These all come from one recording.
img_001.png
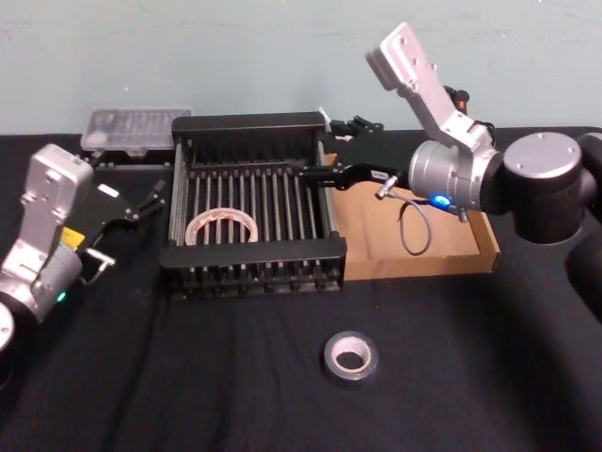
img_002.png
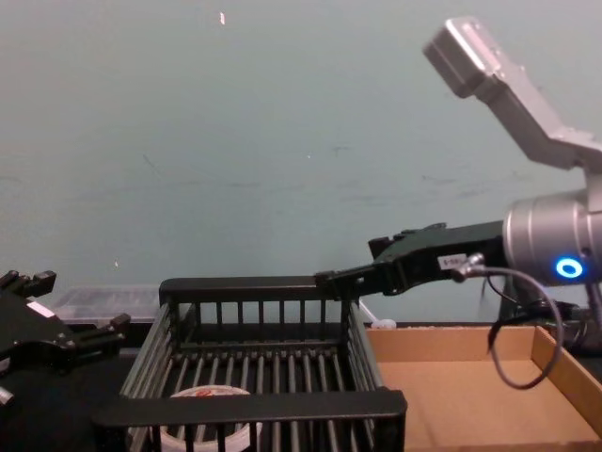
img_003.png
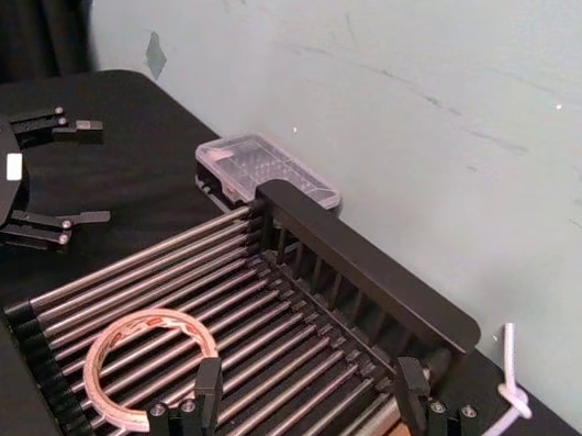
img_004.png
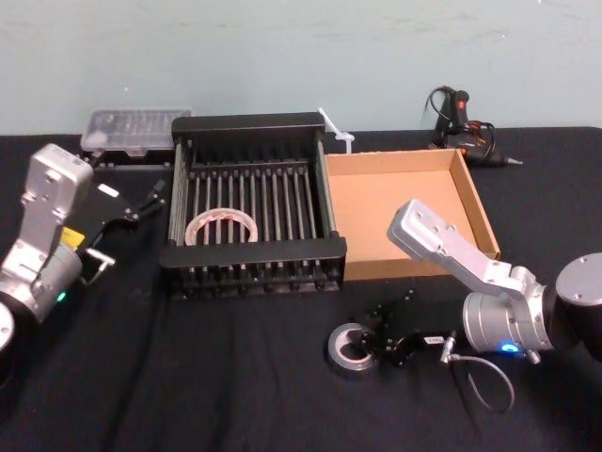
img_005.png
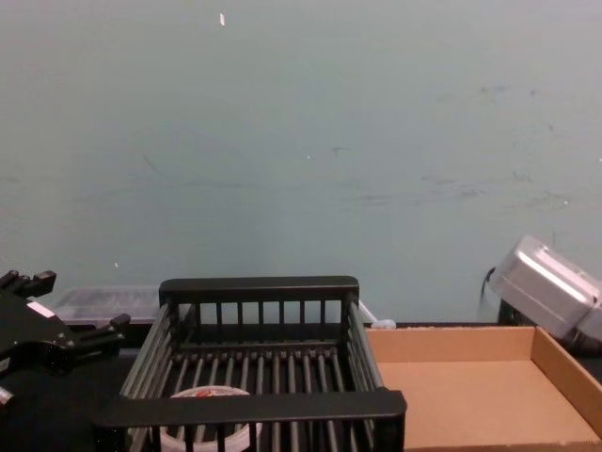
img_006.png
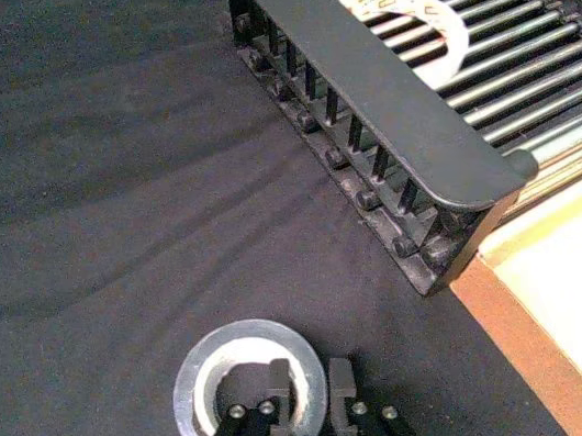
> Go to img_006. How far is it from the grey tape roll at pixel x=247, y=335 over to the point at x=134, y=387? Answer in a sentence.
The point at x=134, y=387 lies at a distance from the grey tape roll at pixel x=247, y=335 of about 2.2 in.
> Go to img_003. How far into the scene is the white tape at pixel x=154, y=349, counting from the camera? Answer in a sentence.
The white tape at pixel x=154, y=349 has a depth from the camera of 13.0 in.
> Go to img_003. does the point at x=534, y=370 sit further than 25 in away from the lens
no
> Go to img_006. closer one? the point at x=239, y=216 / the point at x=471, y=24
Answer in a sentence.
Of the point at x=239, y=216 and the point at x=471, y=24, the lower depth value goes to the point at x=239, y=216.
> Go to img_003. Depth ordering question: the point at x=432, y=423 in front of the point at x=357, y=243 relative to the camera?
yes
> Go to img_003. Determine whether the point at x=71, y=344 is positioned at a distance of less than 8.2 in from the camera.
no
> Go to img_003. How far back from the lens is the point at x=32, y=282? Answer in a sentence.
From the lens, the point at x=32, y=282 is about 15.2 in away.
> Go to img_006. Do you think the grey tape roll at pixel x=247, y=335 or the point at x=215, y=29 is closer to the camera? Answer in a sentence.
Of the grey tape roll at pixel x=247, y=335 and the point at x=215, y=29, the shallower in depth is the grey tape roll at pixel x=247, y=335.
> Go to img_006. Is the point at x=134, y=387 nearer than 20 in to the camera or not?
yes
